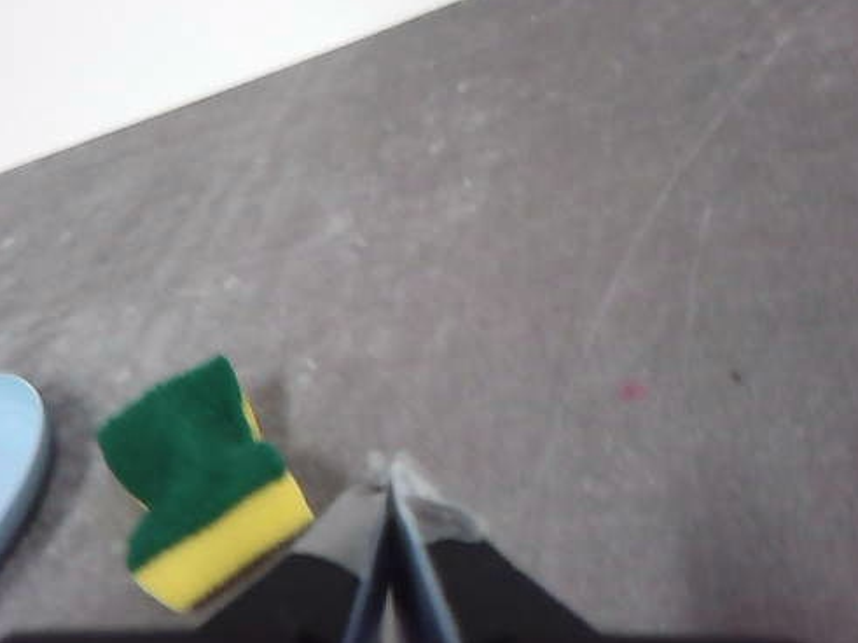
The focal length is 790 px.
- What left/right and up/down correction puts the cloth @ (198, 481) dead ahead of the jaws in cm?
- Left: 7.4 cm; down: 9.3 cm.
- how far forward must the claw go to be level with the cloth @ (198, 481)
Report lengths in cm.
- Roughly 14.7 cm.
